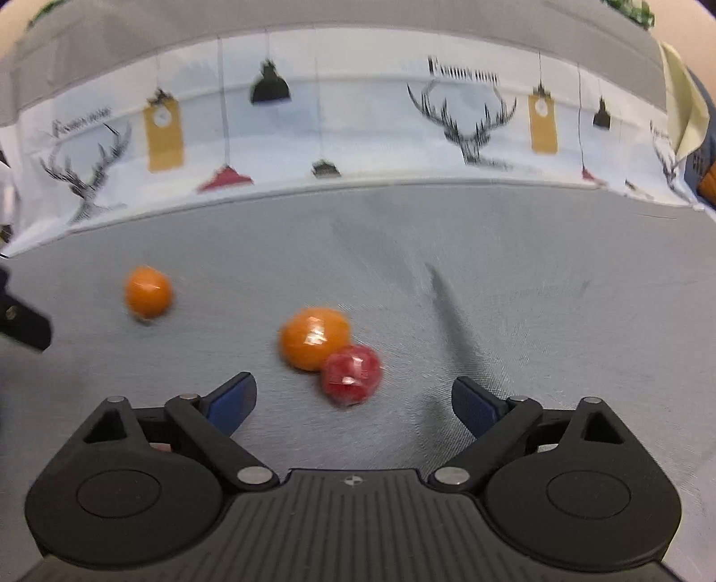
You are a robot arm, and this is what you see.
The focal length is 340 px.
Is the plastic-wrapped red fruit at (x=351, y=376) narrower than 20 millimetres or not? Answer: No.
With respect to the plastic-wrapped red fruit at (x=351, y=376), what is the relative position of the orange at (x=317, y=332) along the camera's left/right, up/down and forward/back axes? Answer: 19 millimetres left, 19 millimetres up, 19 millimetres forward.
